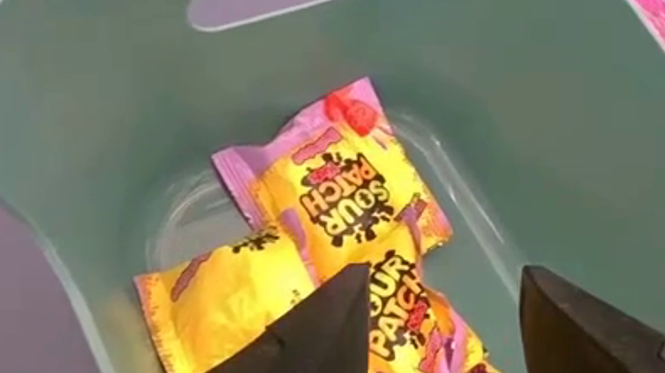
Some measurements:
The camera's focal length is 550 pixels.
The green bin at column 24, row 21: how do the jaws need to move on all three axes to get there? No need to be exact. Left by 9 cm, up by 5 cm, forward by 3 cm
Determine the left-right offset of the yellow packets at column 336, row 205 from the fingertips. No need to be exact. Left by 4 cm
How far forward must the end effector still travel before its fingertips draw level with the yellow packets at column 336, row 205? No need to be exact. 12 cm
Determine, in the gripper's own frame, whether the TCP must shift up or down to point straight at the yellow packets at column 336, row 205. Down
